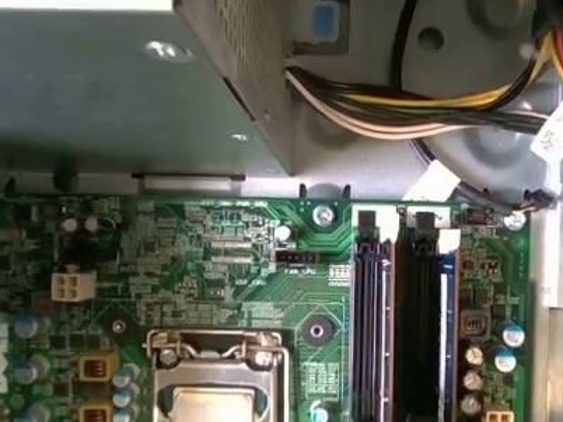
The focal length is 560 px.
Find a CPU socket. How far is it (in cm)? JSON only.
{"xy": [219, 380], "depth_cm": 20.5}
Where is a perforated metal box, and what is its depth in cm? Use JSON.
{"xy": [122, 45], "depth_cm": 7.8}
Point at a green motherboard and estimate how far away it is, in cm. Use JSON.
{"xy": [114, 354], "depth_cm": 20.6}
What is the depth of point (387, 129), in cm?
20.4
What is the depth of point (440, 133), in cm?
21.8
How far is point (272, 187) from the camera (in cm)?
21.6
